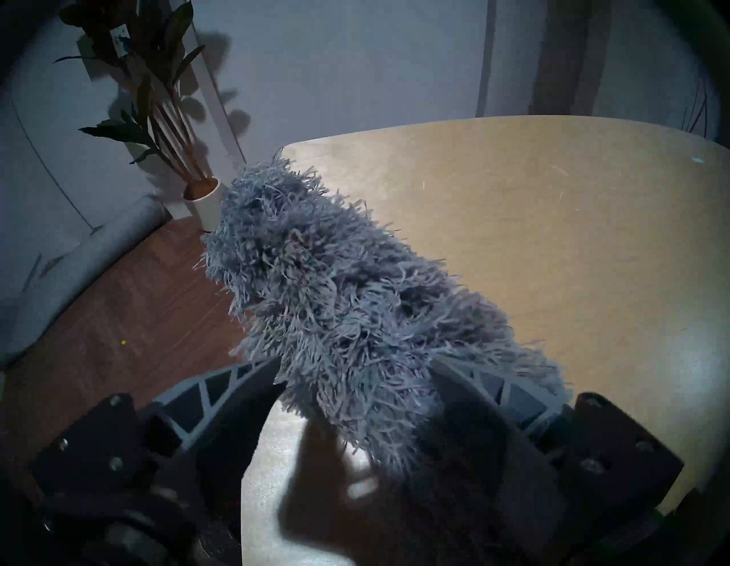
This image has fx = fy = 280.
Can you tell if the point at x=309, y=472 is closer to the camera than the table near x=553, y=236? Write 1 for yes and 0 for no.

1

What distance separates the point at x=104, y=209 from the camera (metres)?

Approximately 1.577 metres.

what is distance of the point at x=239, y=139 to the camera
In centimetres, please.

Approximately 145.9 centimetres.

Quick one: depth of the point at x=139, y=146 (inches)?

Approximately 46.9 inches.

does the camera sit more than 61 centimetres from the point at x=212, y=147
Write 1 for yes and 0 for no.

1

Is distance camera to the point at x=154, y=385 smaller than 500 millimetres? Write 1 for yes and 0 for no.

0

